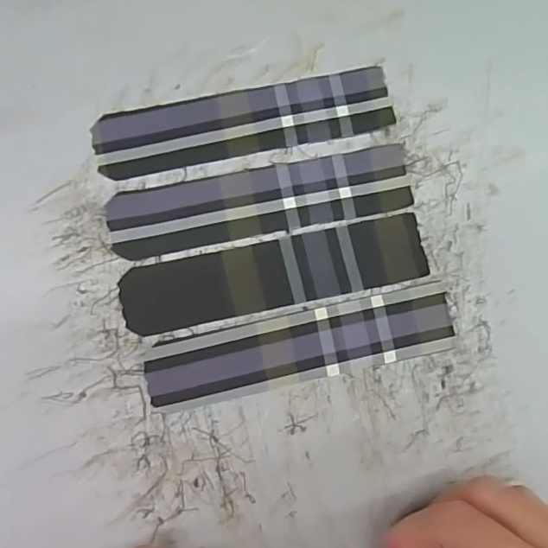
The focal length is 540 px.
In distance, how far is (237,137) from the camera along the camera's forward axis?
25.6 centimetres

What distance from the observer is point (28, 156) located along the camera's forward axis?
0.247 m

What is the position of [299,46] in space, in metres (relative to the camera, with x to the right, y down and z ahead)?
(0.012, -0.111, 0.262)

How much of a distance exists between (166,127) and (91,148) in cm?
3.6

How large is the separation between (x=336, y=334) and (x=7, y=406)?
14.9 centimetres

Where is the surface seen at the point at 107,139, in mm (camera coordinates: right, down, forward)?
(-78, -63, 252)

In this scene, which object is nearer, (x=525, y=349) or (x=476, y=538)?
(x=476, y=538)

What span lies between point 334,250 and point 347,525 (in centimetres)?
12.4

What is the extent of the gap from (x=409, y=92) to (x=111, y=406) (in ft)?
0.670

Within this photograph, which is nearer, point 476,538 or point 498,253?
point 476,538

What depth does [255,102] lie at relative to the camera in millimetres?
258

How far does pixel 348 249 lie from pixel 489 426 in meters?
0.104

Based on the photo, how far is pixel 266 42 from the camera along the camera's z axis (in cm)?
26.1

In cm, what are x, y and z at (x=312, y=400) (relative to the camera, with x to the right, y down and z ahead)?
(1.8, 5.8, 24.5)

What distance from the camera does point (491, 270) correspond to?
0.840ft

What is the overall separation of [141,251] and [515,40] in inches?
8.43

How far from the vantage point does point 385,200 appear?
0.257m

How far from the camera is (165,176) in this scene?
9.94 inches

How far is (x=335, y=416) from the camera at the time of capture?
244 mm

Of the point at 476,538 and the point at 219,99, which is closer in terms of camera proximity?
the point at 476,538

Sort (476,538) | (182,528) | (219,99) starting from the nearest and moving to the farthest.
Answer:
(476,538), (182,528), (219,99)

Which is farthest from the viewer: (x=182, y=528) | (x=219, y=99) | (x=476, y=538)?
(x=219, y=99)

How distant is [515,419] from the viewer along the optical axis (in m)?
0.247
